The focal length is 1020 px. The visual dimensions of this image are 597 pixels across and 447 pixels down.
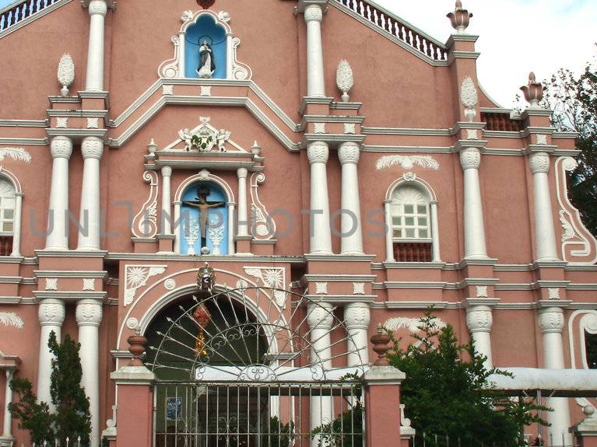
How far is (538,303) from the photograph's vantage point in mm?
22212

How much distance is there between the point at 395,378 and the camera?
12128 mm

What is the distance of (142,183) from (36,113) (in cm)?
283

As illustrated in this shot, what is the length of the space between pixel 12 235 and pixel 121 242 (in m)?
2.32

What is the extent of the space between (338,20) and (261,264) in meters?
6.62

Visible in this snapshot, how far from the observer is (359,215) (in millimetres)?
21940

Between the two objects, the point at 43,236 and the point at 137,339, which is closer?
the point at 137,339

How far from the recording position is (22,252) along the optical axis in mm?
21155

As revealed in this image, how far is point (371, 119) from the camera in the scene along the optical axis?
915 inches

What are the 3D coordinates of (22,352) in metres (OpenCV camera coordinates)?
(-5.64, 2.65, 20.51)

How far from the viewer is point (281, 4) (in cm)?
2378

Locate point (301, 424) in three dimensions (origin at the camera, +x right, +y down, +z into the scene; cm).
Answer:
(5, 392, 1991)

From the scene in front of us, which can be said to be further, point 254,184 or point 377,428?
point 254,184

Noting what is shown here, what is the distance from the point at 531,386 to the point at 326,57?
9473mm

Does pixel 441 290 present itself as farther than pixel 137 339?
Yes

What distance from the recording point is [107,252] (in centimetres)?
2084

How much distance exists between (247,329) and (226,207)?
2741 millimetres

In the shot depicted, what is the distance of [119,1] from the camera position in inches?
914

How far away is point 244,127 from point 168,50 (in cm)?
254

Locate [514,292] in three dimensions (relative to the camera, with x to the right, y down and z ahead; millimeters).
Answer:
(4623, 1492, 22517)

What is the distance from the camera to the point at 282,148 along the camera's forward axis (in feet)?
74.3
